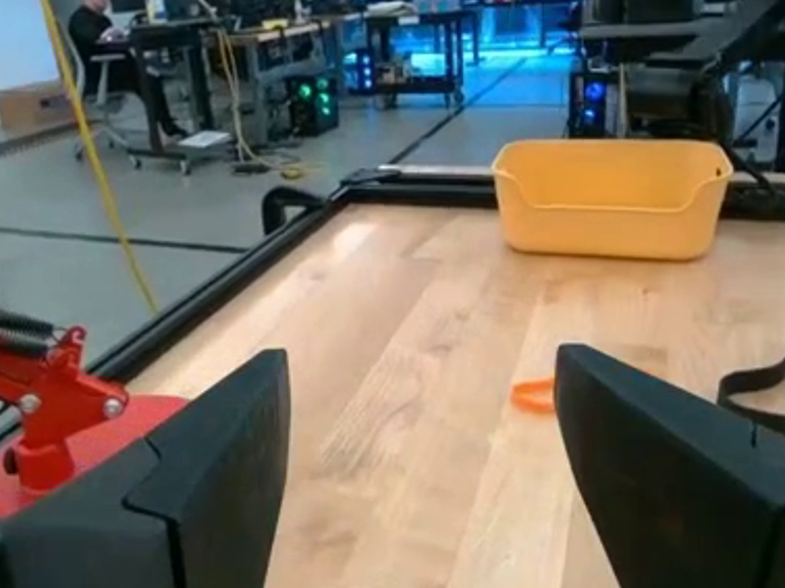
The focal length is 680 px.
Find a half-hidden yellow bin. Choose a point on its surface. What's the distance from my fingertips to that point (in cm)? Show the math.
Where the fingertips would meet: pixel (419, 367), depth ~ 11.0 cm
Half-hidden yellow bin: pixel (588, 212), depth ~ 58.5 cm
Ahead = object depth - fingertip depth = 58.5 - 11.0 = 47.5 cm
Right of the fingertips ~ 19.2 cm
Down from the fingertips ~ -5.1 cm
Distance = sqrt(ahead**2 + right**2 + down**2) = sqrt(47.5**2 + 19.2**2 + (-5.1)**2) = 51.5 cm
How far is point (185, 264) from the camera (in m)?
2.97
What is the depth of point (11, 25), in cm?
537.1
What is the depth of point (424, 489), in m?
0.34
